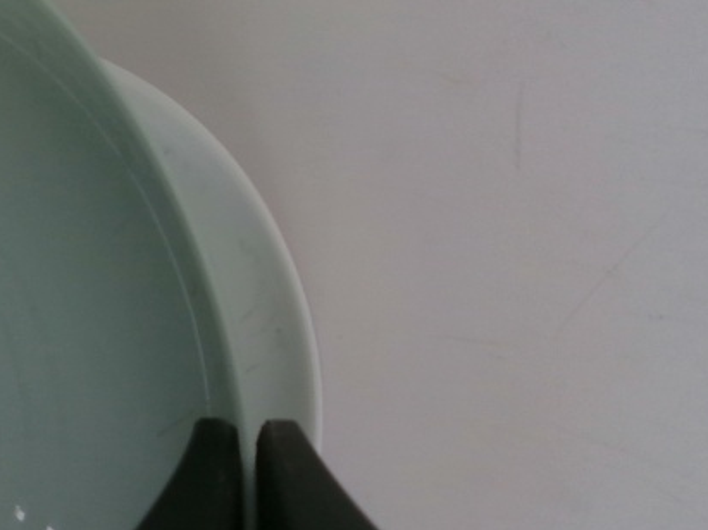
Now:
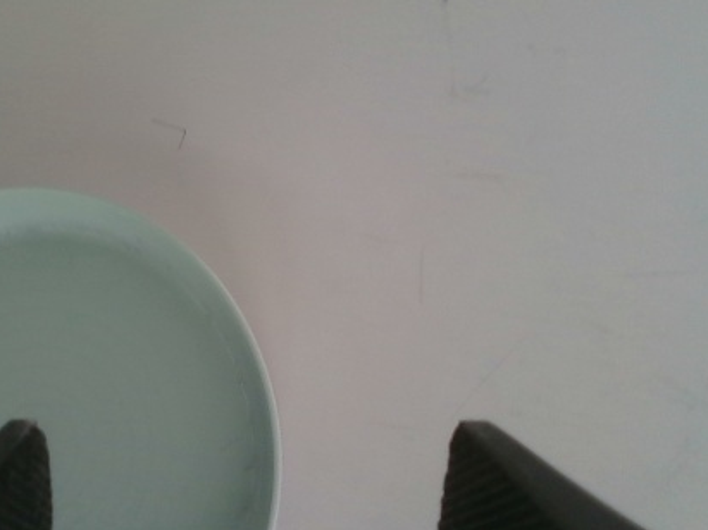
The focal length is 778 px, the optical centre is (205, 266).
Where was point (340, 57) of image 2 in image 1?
out of view
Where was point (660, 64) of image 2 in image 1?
out of view
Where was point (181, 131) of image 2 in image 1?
out of view
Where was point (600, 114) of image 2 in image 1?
out of view
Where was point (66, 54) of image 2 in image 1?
out of view
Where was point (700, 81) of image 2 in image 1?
out of view
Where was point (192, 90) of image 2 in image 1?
out of view
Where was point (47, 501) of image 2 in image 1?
on the gripper
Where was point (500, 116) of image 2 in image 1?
out of view
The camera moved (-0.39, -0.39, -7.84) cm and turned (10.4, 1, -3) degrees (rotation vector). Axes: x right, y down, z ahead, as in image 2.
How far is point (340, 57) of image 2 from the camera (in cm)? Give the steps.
In image 1: out of view, so can't triangulate
Estimated depth ≈ 29.2 cm
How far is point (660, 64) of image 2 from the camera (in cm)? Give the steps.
In image 1: out of view, so can't triangulate
Estimated depth ≈ 26.4 cm
